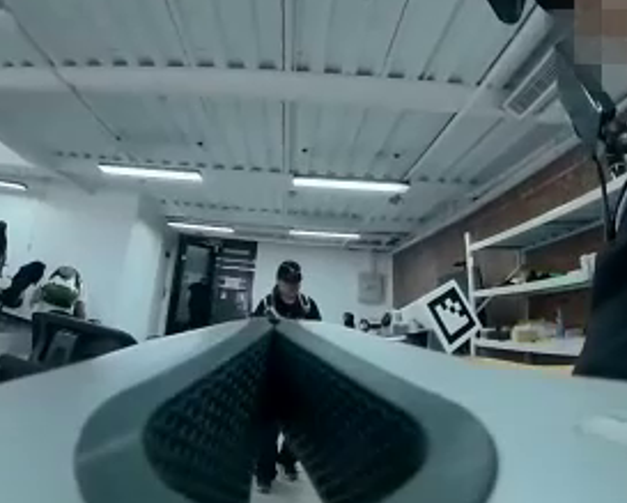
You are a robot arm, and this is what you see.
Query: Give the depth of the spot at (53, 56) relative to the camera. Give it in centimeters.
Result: 200 cm
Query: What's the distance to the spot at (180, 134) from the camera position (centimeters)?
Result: 334 cm
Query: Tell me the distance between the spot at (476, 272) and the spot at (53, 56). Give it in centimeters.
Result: 422 cm
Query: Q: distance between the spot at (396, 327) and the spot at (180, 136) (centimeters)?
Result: 358 cm
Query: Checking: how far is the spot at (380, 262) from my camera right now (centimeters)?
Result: 607 cm
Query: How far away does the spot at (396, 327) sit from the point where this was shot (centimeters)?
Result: 45 cm
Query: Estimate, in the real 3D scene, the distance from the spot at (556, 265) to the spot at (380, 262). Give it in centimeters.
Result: 340 cm
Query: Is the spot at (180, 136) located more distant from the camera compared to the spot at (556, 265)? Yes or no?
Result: yes
